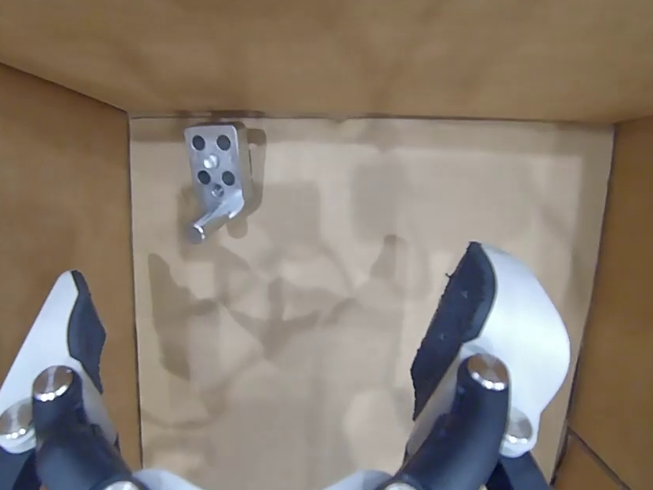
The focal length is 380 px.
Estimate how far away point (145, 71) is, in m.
0.112
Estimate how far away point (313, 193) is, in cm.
17.2
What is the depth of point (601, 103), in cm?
11.7
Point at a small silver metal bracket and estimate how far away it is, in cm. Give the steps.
Position in the image: (216, 148)
Endpoints: (216, 124), (220, 225)
Size in pixels = √((220 − 216)² + (225 − 124)²) = 101 px
Actual size ≈ 4.2 cm
Distance from the camera = focal length × actual size / size in pixels = 380 × 4.2 / 101 = 15.8 cm
